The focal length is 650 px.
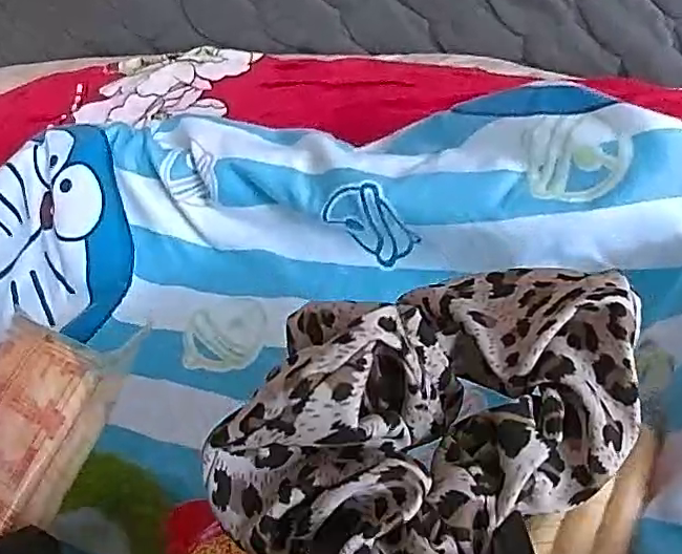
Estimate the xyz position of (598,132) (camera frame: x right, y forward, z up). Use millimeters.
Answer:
(79, 189, 47)

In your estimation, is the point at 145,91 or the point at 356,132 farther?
the point at 145,91

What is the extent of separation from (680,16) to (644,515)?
1.189 ft

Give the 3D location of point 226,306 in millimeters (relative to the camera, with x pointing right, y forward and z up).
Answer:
(-44, 245, -11)

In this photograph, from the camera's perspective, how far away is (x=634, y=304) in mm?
118

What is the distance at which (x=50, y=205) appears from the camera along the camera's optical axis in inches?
10.74

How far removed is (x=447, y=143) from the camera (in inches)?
9.03

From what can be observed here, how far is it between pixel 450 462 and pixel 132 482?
0.108 m

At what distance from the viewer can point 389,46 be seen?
1.469 feet

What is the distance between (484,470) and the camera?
0.106 meters

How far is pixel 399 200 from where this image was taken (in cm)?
21.6

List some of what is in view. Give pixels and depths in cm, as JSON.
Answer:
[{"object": "cartoon cloth", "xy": [483, 180], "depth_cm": 20.8}, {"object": "cake", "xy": [11, 432], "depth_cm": 14.7}, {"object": "scrunchie", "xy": [430, 411], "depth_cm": 11.1}]

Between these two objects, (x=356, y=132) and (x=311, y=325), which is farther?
(x=356, y=132)

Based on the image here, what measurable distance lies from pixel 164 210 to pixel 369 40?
0.247m

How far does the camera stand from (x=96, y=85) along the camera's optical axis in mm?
406

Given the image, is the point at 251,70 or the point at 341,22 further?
the point at 341,22

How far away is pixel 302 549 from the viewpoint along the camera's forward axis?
0.345ft

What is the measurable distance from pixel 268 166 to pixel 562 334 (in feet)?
0.515
